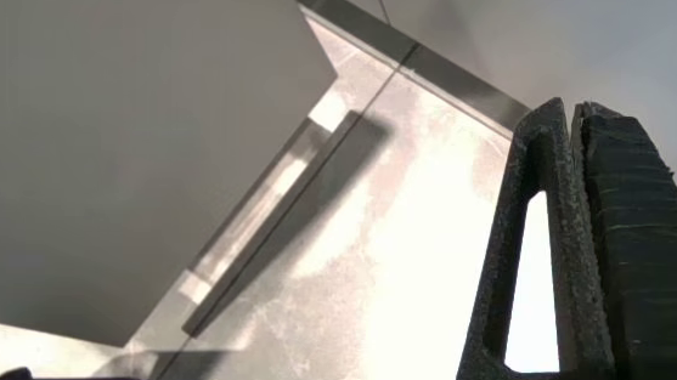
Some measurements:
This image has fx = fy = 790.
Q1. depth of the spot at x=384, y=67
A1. 0.872 m

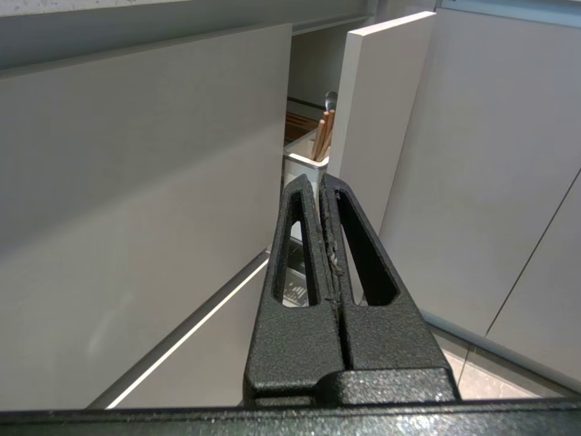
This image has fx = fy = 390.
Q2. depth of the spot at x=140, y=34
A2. 0.285 m

